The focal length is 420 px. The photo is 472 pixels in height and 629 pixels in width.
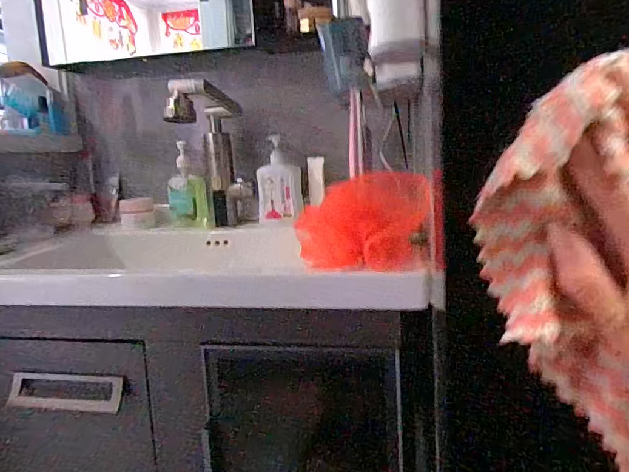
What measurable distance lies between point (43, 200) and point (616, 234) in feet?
3.324

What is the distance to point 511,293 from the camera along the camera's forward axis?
0.222m

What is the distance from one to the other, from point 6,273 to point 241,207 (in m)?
0.471

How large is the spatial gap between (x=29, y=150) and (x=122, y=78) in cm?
48.7

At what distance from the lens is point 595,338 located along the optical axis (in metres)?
0.208

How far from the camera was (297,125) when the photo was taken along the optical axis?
0.941 metres

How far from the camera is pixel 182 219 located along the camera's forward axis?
1002 mm

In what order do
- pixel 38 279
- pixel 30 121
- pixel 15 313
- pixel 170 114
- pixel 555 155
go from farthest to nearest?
1. pixel 30 121
2. pixel 38 279
3. pixel 170 114
4. pixel 15 313
5. pixel 555 155

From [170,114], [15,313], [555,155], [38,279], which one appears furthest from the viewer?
[38,279]

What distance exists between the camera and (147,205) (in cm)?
103.1

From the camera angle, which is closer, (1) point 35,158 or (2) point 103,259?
(1) point 35,158

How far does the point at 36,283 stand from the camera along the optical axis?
873 millimetres

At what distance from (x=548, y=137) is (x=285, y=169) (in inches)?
29.55

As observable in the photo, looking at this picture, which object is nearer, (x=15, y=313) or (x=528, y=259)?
(x=528, y=259)

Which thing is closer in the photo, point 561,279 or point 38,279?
point 561,279

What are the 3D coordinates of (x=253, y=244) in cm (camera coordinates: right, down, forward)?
(-13.5, 1.7, 94.6)

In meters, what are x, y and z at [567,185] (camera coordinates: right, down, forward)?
(0.123, -0.025, 0.205)

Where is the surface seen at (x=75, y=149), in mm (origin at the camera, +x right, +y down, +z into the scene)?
(-583, -213, 1024)

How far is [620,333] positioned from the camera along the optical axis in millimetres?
198

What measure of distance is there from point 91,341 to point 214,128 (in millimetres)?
494

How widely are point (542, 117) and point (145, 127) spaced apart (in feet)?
4.413

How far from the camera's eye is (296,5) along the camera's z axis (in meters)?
0.877

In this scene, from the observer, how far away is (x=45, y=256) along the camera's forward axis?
2.966ft
